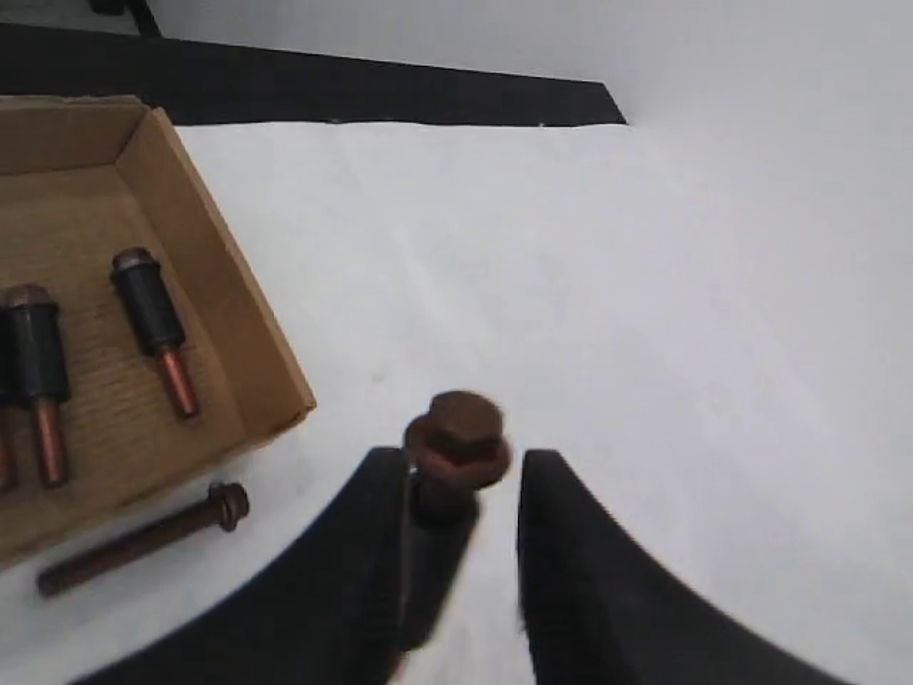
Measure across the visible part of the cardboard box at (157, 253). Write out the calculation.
Actual size ≈ 16.2 cm
Edges: (157, 110), (157, 493)
Size in the image = 493 - 110 = 383 px
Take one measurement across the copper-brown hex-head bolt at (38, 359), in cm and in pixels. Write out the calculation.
Actual size ≈ 7.7 cm
Edges: (29, 285), (55, 487)
Size in the image = √((55 - 29)² + (487 - 285)²) = 204 px
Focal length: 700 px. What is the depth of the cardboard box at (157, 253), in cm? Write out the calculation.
Distance = focal length · actual size / size in the image = 700 · 16.2 / 383 = 29.6 cm
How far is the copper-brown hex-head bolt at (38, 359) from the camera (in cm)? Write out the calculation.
Distance = focal length · actual size / size in the image = 700 · 7.7 / 204 = 26.4 cm
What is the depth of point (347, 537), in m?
0.09
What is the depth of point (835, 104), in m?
0.59
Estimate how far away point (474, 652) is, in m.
0.33
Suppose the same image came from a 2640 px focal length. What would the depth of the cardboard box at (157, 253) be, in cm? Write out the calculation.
Distance = focal length · actual size / size in the image = 2640 · 16.2 / 383 = 111.7 cm
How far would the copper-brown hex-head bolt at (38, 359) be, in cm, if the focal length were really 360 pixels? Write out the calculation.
Distance = focal length · actual size / size in the image = 360 · 7.7 / 204 = 13.6 cm
